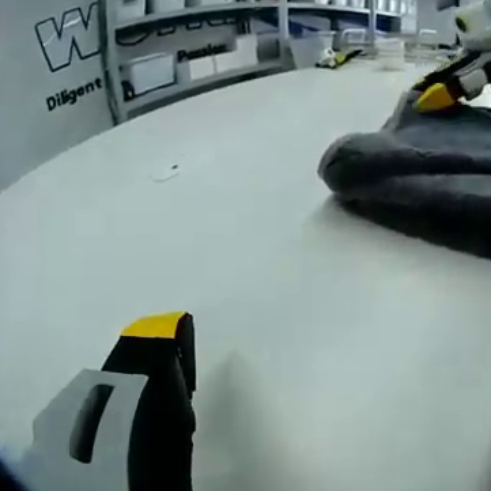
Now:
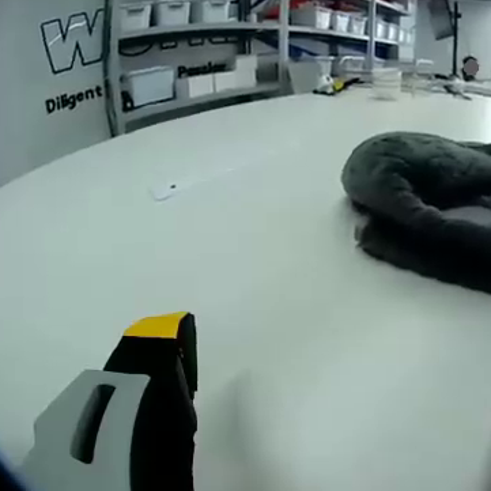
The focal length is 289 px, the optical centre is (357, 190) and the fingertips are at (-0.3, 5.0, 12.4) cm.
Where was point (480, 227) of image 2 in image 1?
[490, 197]
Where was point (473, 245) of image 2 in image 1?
[483, 216]
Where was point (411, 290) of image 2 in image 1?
[417, 263]
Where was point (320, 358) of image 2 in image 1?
[320, 338]
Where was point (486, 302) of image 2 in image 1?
out of view
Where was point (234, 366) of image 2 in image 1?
[230, 349]
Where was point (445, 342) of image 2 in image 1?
[453, 318]
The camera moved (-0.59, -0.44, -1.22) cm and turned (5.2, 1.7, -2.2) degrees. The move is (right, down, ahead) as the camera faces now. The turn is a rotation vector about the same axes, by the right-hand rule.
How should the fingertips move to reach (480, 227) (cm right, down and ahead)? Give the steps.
Match in image 1: (490, 197)
Lens distortion: too large to triangulate
Estimated depth ≈ 19.8 cm
Right of the camera ≈ 9.1 cm
Down from the camera ≈ 2.7 cm
From the fingertips = (right, down, depth) - fingertips = (9.1, 2.7, 19.8) - (-0.3, 5.0, 12.4) = (9.4, -2.3, 7.4) cm
If I closed now, would that point be between the fingertips? no
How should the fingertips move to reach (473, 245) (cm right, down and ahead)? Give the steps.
Match in image 1: (483, 216)
Lens distortion: small
Corrected for the turn = (483, 216) rotated by (-5.2, -1.7, 2.2) degrees = (473, 247)
Shift in y = 247 - 245 = 2 px, too small to triangulate
Estimated depth ≈ 19.6 cm
Right of the camera ≈ 8.5 cm
Down from the camera ≈ 4.0 cm
From the fingertips = (right, down, depth) - fingertips = (8.5, 4.0, 19.6) - (-0.3, 5.0, 12.4) = (8.8, -1.0, 7.2) cm
If I closed now, would that point be between the fingertips? no
